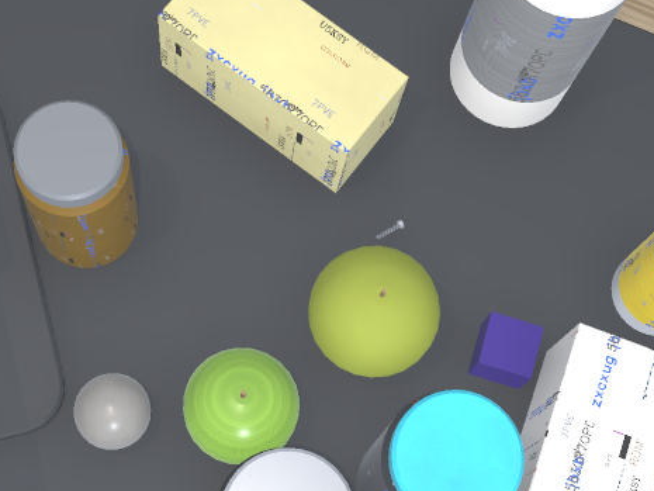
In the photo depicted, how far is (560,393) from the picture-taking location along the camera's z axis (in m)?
0.701

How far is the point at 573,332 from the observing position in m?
0.724

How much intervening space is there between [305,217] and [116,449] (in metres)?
0.180

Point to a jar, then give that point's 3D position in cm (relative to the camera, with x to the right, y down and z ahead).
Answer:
(440, 470), at (5.4, 10.7, 61.9)

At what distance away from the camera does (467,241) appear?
80.3 cm

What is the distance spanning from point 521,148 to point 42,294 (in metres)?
0.309

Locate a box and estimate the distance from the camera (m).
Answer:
[279, 66], 0.750 m

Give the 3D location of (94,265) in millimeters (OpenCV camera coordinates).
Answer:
(-137, 12, 766)

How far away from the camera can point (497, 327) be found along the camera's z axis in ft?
2.476

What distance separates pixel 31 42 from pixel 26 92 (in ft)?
0.110

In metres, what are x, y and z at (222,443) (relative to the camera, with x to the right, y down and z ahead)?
(-0.056, 0.107, 0.703)

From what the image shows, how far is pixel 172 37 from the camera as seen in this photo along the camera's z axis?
2.519 ft

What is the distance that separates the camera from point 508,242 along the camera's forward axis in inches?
31.68

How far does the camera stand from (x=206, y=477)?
29.35 inches

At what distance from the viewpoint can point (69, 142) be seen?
67.0 centimetres
